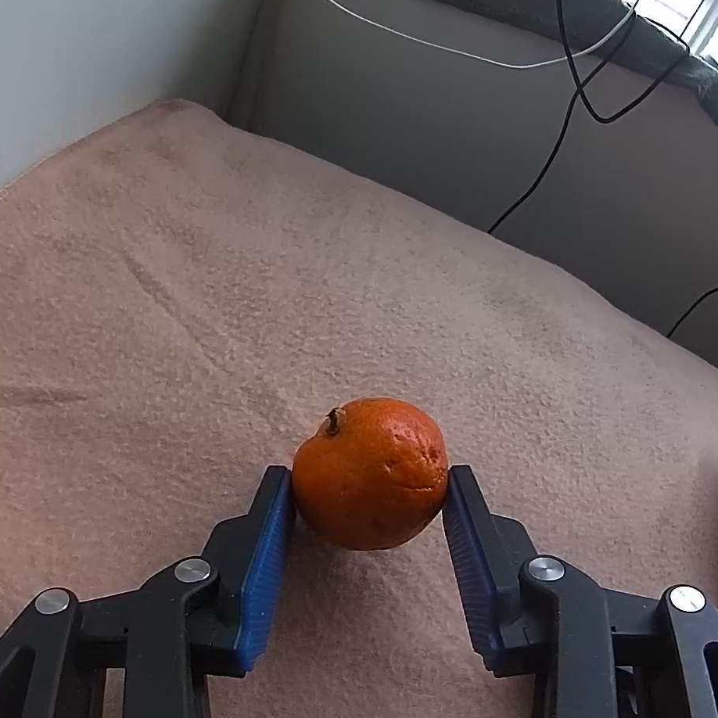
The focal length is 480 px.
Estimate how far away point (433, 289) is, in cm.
22.3
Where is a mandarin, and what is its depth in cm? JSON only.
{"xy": [371, 485], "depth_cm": 10.5}
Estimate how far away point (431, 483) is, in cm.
10.8
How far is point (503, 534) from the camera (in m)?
0.091
